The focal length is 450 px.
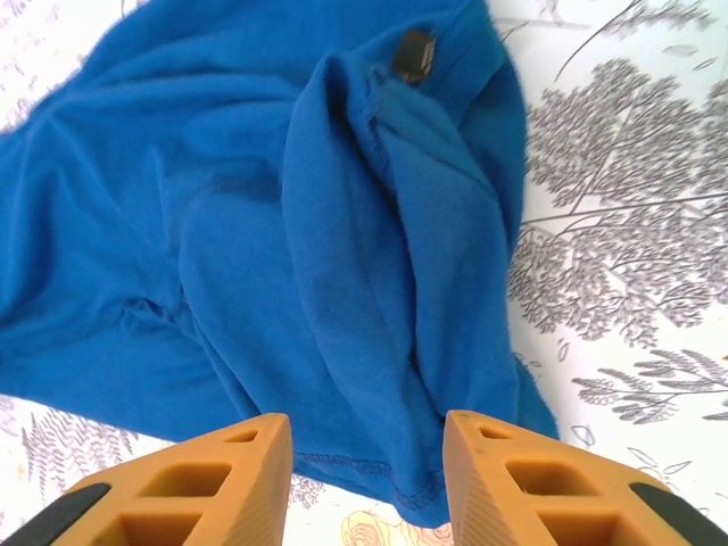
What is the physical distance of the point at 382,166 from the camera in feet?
0.481

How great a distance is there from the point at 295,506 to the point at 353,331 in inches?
5.18

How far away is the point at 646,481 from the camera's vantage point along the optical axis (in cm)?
6.5

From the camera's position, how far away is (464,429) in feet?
0.267

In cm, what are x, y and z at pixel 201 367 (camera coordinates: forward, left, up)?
(25.8, 9.4, -5.5)

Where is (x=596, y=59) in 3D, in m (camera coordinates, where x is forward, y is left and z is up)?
(0.173, -0.090, 0.083)

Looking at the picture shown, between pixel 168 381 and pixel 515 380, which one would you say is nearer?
pixel 515 380

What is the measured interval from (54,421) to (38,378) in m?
0.036

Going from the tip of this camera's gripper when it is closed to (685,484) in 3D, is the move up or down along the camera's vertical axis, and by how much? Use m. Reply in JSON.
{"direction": "down", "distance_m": 0.040}

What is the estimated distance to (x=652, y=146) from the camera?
163mm

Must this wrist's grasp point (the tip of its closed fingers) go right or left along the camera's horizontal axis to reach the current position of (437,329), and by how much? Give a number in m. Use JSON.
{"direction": "right", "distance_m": 0.024}

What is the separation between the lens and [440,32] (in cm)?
16.1

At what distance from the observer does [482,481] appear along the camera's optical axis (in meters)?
0.066

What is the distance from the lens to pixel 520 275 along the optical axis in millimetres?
184

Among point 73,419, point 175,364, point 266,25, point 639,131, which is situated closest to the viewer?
point 639,131

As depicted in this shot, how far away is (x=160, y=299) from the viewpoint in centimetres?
26.7

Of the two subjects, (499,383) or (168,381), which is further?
(168,381)

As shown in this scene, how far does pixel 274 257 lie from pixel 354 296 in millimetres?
50

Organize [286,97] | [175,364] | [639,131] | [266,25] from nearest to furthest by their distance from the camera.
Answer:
1. [639,131]
2. [286,97]
3. [266,25]
4. [175,364]

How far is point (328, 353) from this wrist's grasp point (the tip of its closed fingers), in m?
0.070

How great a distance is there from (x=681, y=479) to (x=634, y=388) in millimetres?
33

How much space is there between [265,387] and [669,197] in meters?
0.178

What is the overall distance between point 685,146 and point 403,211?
0.106 metres

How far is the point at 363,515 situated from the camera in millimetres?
214

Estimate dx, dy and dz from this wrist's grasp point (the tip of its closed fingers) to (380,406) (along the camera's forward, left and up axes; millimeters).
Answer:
(67, -5, -14)

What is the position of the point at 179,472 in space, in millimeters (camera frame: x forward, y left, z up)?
(72, 30, -32)

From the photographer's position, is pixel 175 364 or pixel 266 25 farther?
pixel 175 364
